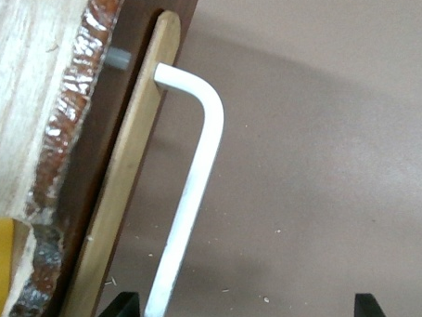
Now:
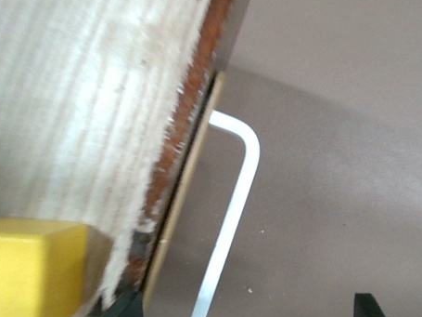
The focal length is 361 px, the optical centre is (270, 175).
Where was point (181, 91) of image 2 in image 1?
moved
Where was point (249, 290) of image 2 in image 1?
[265, 299]
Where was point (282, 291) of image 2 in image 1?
[303, 299]
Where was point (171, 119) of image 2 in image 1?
moved
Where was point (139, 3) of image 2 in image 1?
out of view
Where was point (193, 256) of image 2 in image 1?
[199, 261]
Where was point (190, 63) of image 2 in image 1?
moved
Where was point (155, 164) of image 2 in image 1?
moved
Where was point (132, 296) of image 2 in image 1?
on the gripper
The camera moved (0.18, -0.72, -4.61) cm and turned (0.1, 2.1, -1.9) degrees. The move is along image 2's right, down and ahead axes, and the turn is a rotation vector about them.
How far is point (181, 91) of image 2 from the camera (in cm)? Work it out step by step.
In image 1: it moved, so can't triangulate
Depth ≈ 15.0 cm
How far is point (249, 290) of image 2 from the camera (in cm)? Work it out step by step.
In image 1: (265, 299)
Lens distortion: small
Corrected for the turn = (265, 299) rotated by (-0.1, -2.1, 1.9) degrees = (248, 299)
Shift in y = 299 − 290 = 9 px, too small to triangulate
Depth ≈ 33.0 cm
